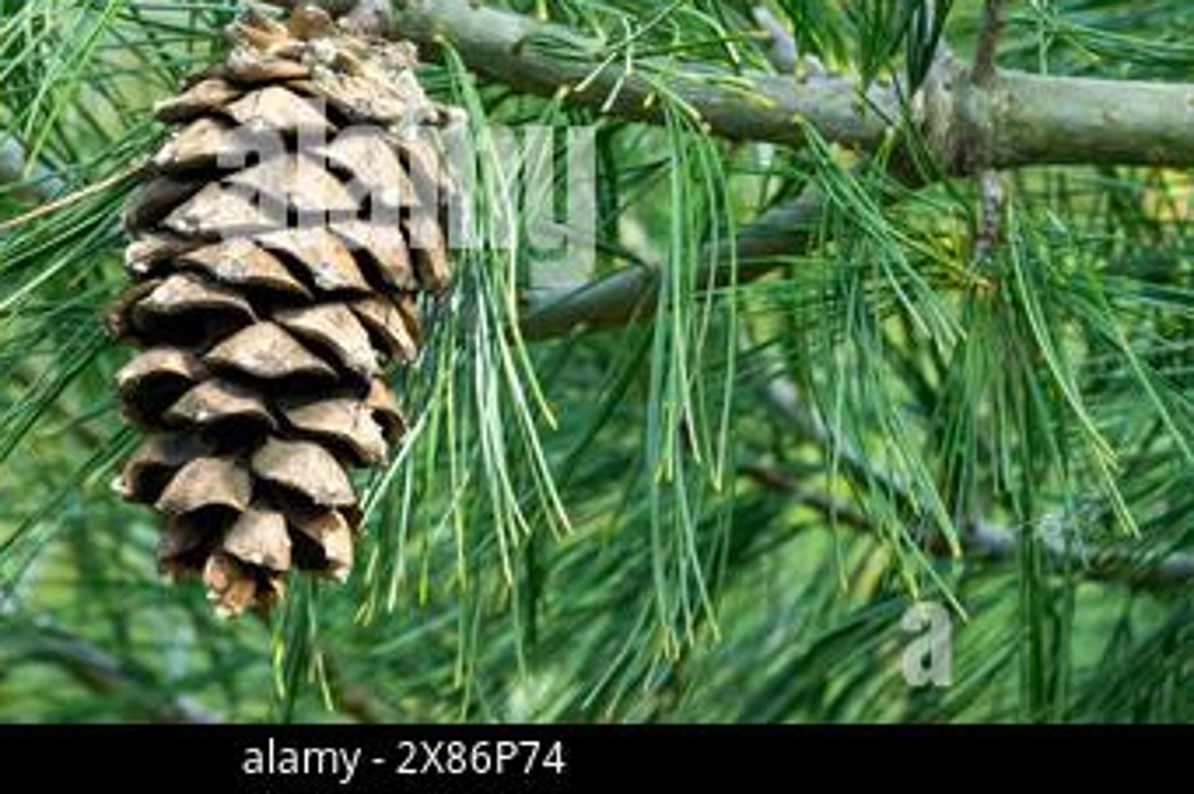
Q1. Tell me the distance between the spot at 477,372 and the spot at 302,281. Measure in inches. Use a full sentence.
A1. The spot at 302,281 lies at a distance from the spot at 477,372 of about 2.4 in.

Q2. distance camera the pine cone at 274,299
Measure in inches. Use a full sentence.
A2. Looking through the camera, the pine cone at 274,299 is about 39.9 in away.

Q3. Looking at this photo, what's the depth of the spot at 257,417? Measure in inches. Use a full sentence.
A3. The depth at the spot at 257,417 is 39.7 in.

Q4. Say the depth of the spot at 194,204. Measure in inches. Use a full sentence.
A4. Along the camera's viewing axis, the spot at 194,204 is 39.8 in out.

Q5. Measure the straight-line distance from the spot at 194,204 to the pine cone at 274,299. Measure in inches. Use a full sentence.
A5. A straight line from the spot at 194,204 to the pine cone at 274,299 would be 1.1 in long.

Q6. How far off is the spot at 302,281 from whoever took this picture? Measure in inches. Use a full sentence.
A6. The distance from the camera to the spot at 302,281 is 39.8 in.

